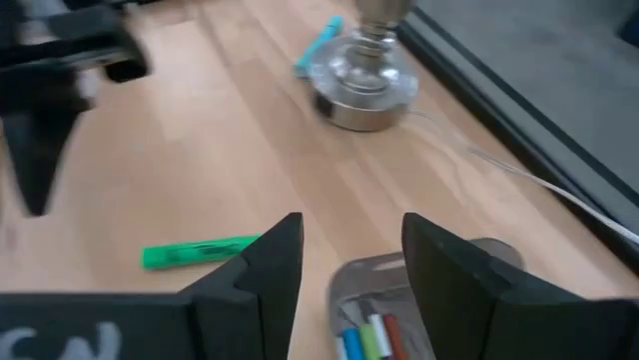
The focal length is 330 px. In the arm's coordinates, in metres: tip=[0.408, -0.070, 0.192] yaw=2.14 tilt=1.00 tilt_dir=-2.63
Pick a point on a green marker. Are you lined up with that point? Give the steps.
Green marker: at (167, 256)
Where the gripper would land, going straight down: (312, 341)
Error right in the picture ~ -0.121 m
Error up in the picture ~ 0.056 m
Picture right, in the arm's axes = (cos(yaw), sin(yaw)) = (cos(2.14), sin(2.14)) = (-0.539, 0.842)
Picture up, in the arm's axes = (-sin(yaw), cos(yaw)) = (-0.842, -0.539)
Move = error right * picture right + error up * picture up = -0.121 * (-0.539, 0.842) + 0.056 * (-0.842, -0.539) = (0.018, -0.132) m
Goal = tip + move = (0.408, -0.070) + (0.018, -0.132) = (0.426, -0.202) m
Length of the move = sqrt(0.018**2 + (-0.132)**2) = 0.133 m
Lined up (within 0.02 m)? 0.133 >= 0.02, so no
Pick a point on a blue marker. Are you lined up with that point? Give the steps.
Blue marker: at (298, 70)
Where the gripper would land, going straight down: (312, 341)
Error right in the picture ~ -0.024 m
Error up in the picture ~ 0.306 m
Picture right, in the arm's axes = (cos(yaw), sin(yaw)) = (cos(2.14), sin(2.14)) = (-0.539, 0.842)
Picture up, in the arm's axes = (-sin(yaw), cos(yaw)) = (-0.842, -0.539)
Move = error right * picture right + error up * picture up = -0.024 * (-0.539, 0.842) + 0.306 * (-0.842, -0.539) = (-0.245, -0.185) m
Goal = tip + move = (0.408, -0.070) + (-0.245, -0.185) = (0.163, -0.255) m
Length of the move = sqrt((-0.245)**2 + (-0.185)**2) = 0.307 m
Lined up (within 0.02 m)? 0.307 >= 0.02, so no
